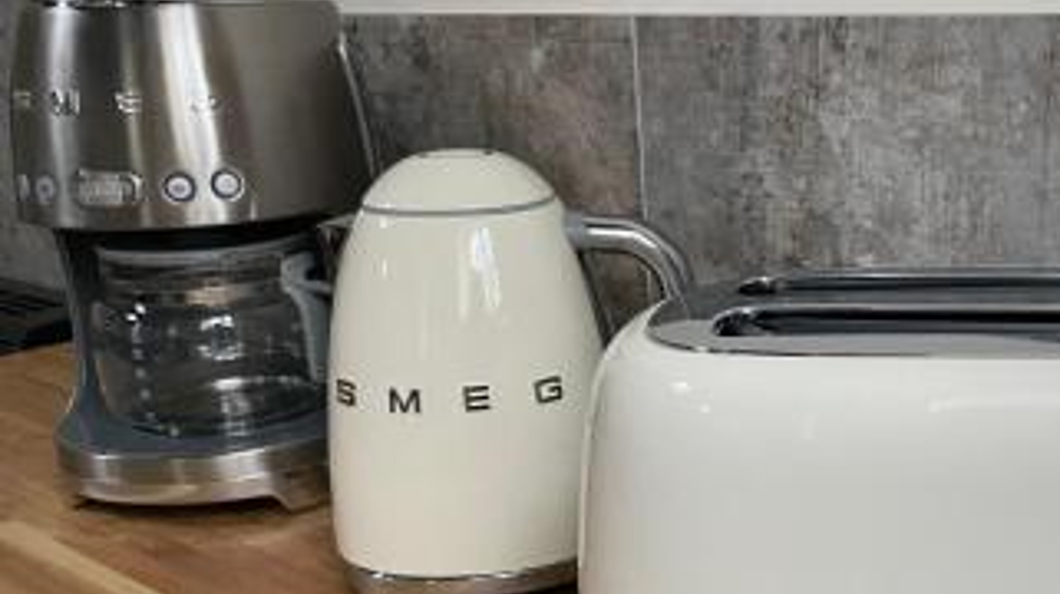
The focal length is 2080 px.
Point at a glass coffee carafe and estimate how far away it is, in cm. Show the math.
Pixel: (209, 338)
Edge pixels: (94, 344), (325, 328)
Size in the image = sqrt((325 - 94)**2 + (344 - 328)**2) = 232 px
Actual size ~ 14.5 cm
Distance = focal length * actual size / size in the image = 2080 * 14.5 / 232 = 130.0 cm
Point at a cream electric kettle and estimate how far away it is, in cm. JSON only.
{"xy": [467, 377], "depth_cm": 106.6}
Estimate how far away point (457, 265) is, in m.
1.06
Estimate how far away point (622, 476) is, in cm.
83.9
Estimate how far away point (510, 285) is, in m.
1.07
